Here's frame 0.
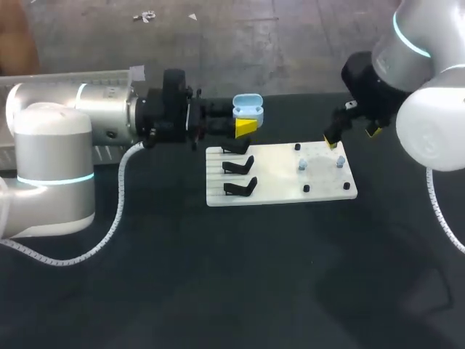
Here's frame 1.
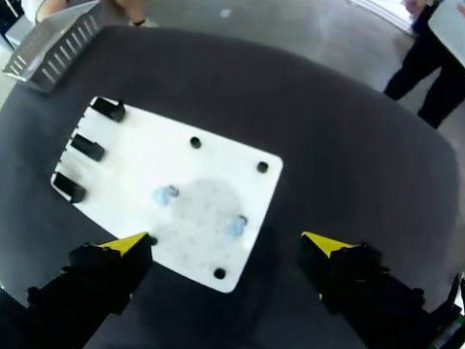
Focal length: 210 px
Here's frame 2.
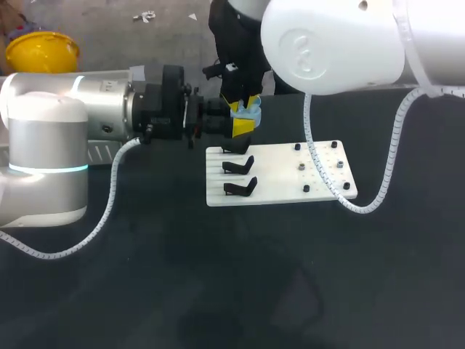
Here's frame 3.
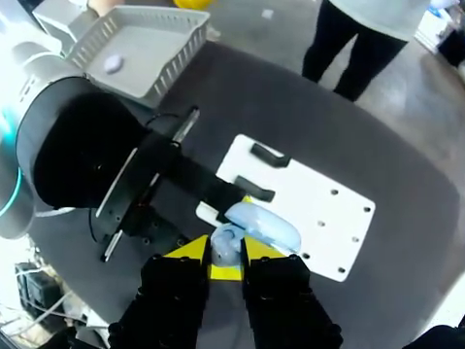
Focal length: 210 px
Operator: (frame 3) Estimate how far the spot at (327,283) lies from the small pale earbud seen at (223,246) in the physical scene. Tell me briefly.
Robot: Around 30.5 cm, point to point.
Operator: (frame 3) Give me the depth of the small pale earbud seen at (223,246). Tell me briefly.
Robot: About 10.7 cm from the camera.
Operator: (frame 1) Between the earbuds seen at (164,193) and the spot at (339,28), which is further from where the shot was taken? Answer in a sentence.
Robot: The spot at (339,28) sits farther back.
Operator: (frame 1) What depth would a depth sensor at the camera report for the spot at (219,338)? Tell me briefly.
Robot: 17.8 cm or so.
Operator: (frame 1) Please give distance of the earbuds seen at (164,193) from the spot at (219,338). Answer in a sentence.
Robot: It comes to 17.9 cm.
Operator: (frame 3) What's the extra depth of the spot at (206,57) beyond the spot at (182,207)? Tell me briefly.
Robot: Roughly 5.3 cm.
